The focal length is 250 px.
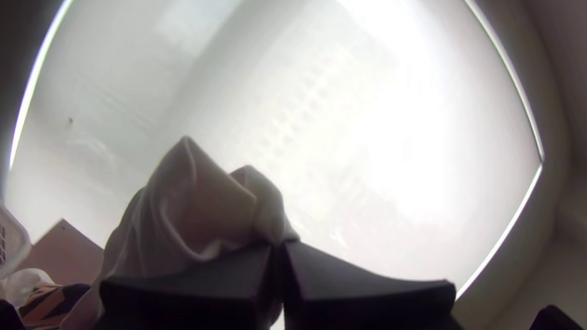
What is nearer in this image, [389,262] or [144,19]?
[144,19]

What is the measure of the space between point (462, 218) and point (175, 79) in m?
1.050

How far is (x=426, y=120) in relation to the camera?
671 millimetres

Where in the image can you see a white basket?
(4,228)

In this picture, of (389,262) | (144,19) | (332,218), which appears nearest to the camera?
(144,19)

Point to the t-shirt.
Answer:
[176,208]

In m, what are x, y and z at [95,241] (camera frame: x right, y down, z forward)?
(-0.589, 0.225, 0.562)

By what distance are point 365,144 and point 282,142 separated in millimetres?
223

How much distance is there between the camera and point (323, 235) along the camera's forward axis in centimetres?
69.5

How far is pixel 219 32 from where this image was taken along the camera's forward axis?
0.516 metres

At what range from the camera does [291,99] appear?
589mm

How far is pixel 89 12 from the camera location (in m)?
0.417

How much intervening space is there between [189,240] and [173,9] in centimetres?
60.6

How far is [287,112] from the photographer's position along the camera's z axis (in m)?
0.595

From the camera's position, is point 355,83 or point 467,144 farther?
point 467,144

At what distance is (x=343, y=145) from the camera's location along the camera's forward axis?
641 millimetres

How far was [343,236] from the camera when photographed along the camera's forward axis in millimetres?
709

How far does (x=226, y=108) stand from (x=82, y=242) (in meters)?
0.489

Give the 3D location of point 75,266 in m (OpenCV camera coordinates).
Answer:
(-0.470, 0.216, 0.362)
